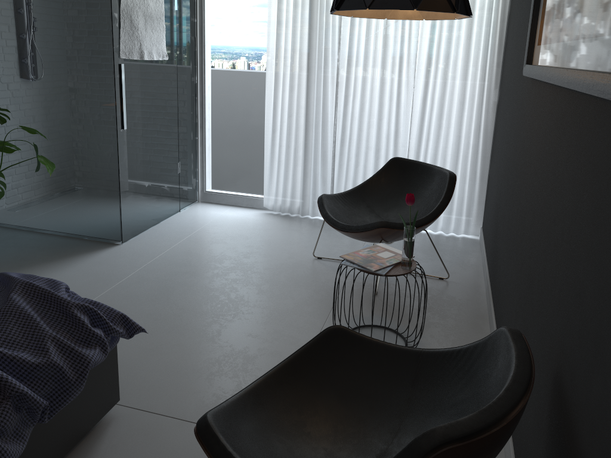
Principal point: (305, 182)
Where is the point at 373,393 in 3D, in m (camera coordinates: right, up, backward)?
(0.22, -0.69, -1.71)

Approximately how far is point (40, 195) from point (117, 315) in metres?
2.48

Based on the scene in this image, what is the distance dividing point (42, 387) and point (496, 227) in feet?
8.30

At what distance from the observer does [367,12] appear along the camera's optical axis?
250 cm

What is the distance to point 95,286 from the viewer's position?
10.2 feet

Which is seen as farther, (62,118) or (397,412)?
(62,118)

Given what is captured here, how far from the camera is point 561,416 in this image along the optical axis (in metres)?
1.25

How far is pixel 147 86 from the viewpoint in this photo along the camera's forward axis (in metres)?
3.90

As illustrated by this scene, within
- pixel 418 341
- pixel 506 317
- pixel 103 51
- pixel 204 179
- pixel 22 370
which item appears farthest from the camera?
pixel 204 179

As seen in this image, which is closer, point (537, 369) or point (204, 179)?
point (537, 369)

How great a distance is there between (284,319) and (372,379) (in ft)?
3.74

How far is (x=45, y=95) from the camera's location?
12.1ft

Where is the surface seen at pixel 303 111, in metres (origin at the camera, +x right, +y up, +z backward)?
(-0.02, 0.59, -4.42)

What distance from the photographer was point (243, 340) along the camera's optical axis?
261 cm

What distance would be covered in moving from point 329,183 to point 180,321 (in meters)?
2.04

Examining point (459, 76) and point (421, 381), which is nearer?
point (421, 381)

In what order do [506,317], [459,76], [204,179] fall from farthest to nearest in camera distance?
[204,179] > [459,76] > [506,317]

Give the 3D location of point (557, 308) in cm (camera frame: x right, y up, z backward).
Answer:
(67, -34, -140)

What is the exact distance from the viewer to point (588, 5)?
1385 mm

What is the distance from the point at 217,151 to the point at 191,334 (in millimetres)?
2422

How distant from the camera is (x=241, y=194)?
4.82 metres

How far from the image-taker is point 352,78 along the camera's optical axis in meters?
4.25

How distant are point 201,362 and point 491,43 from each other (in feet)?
9.85
